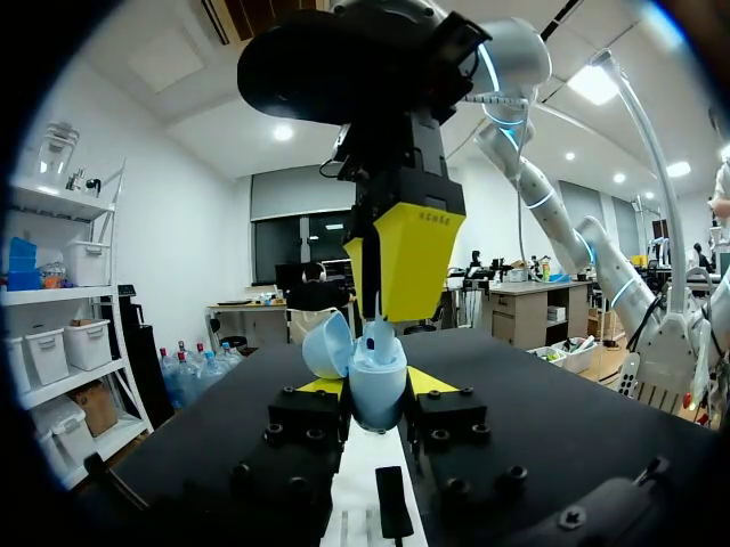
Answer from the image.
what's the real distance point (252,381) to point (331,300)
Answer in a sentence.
It comes to 5.1 ft.
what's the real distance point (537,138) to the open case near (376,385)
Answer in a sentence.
It comes to 10.2 ft.
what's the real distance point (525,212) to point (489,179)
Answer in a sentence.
It comes to 2.3 ft.
